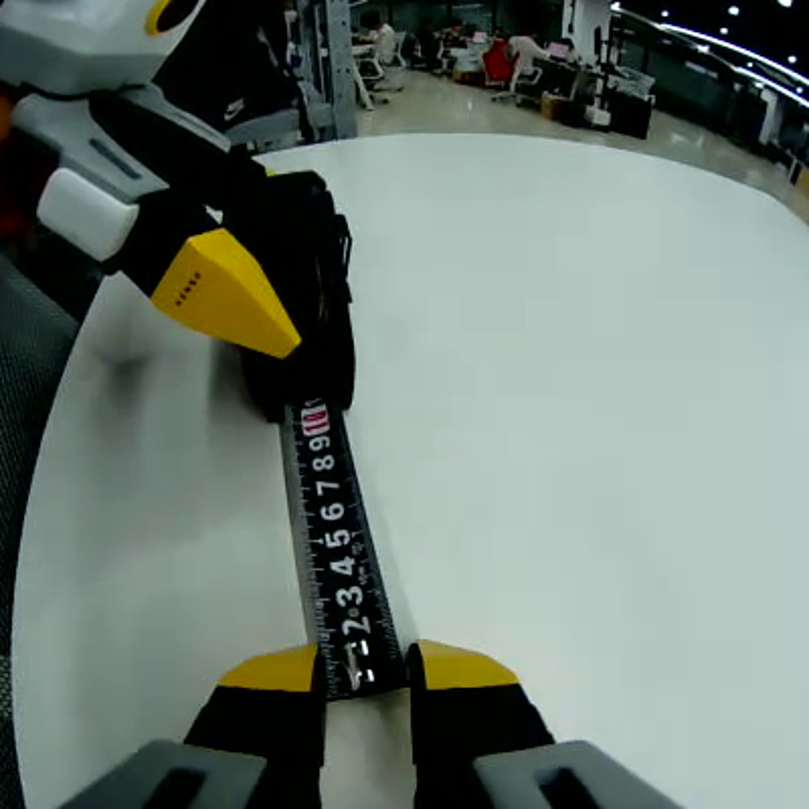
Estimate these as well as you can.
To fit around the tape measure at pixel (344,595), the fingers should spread 2.5 cm.
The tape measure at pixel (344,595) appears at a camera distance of 12.4 cm.
